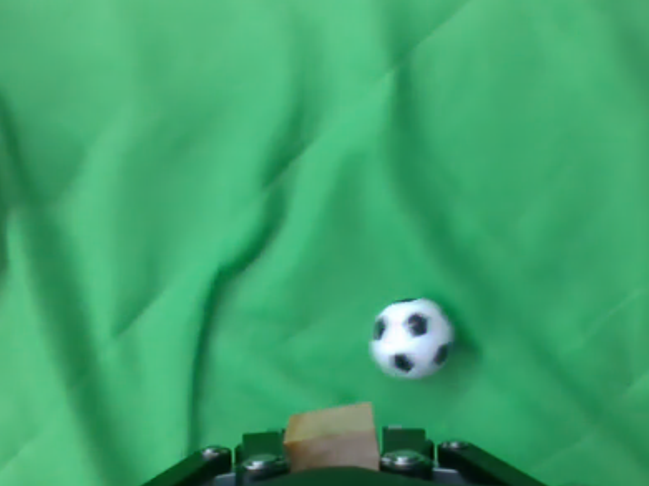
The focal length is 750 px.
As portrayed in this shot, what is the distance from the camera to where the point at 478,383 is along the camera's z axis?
1.123ft

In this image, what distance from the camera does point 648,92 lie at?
12.81 inches

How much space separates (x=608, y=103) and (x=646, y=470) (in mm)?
165

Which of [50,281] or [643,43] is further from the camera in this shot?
[50,281]

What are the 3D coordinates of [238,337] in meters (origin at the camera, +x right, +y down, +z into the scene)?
(-0.040, 0.044, 0.354)

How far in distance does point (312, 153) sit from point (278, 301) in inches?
2.78

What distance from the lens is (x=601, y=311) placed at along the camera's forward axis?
0.335 m

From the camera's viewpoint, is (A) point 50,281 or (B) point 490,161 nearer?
(B) point 490,161

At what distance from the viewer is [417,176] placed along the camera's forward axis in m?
0.339

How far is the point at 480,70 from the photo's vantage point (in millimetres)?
333

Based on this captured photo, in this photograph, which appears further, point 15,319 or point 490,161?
point 15,319

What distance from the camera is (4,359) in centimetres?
36.7

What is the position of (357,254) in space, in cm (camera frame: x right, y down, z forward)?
(1.5, 0.5, 34.5)

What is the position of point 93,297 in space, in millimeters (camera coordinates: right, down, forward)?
(-109, 26, 360)

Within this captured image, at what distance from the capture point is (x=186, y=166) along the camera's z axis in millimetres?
350

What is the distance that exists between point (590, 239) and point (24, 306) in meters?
0.265

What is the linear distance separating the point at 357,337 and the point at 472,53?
0.139m

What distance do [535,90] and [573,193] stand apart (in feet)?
0.161

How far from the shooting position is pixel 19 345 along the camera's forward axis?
0.365m

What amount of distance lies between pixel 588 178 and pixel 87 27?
0.238m

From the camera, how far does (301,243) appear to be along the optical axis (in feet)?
1.138
